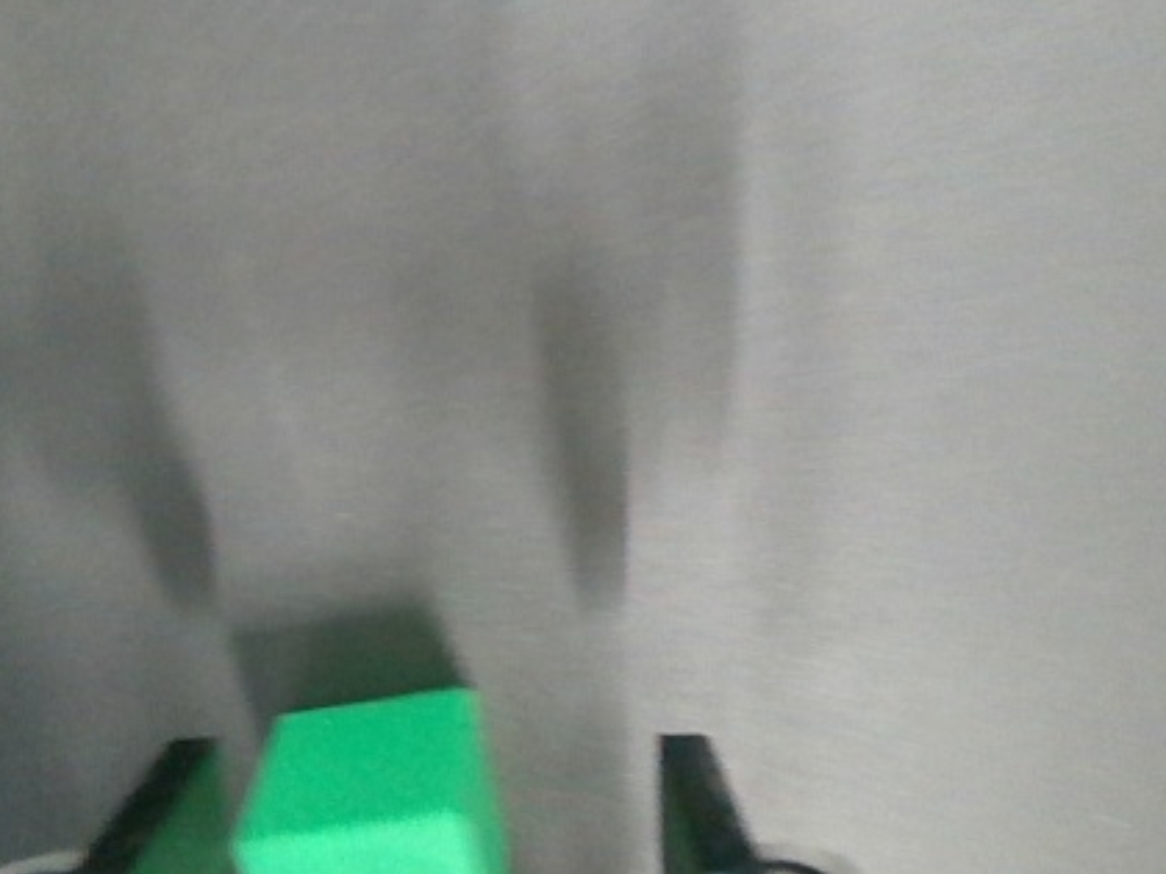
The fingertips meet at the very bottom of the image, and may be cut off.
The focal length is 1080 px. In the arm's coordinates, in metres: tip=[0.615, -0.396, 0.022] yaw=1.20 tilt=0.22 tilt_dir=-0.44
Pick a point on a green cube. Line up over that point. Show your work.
Green cube: at (365, 858)
Spot straight below the gripper: (440, 831)
Gap right in the picture: about -0.008 m
Gap up in the picture: about 0.011 m (measured parallel to the ground, though from here the point appears below the landing spot)
Picture right, in the arm's axes = (cos(yaw), sin(yaw)) = (cos(1.20), sin(1.20)) = (0.362, 0.932)
Picture up, in the arm's axes = (-sin(yaw), cos(yaw)) = (-0.932, 0.362)
Move = gap right * picture right + gap up * picture up = -0.008 * (0.362, 0.932) + 0.011 * (-0.932, 0.362) = (-0.013, -0.003) m
Target = tip + move = (0.615, -0.396) + (-0.013, -0.003) = (0.602, -0.399) m
Length of the move = sqrt((-0.013)^2 + (-0.003)^2) = 0.013 m
Lined up before the move (within 0.02 m)? 0.013 < 0.02, so yes
